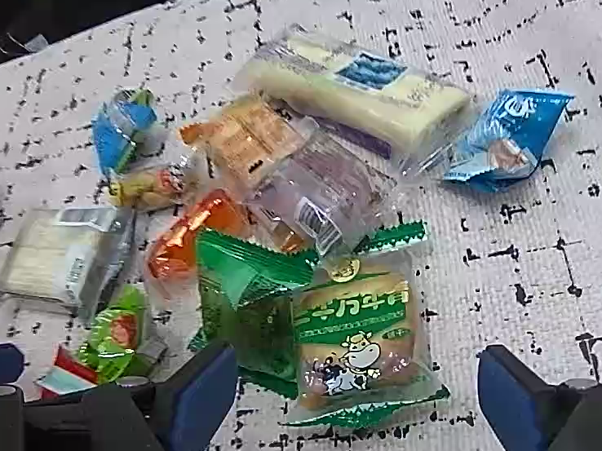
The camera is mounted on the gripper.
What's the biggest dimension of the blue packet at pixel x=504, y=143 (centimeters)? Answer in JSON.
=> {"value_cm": 4.8}
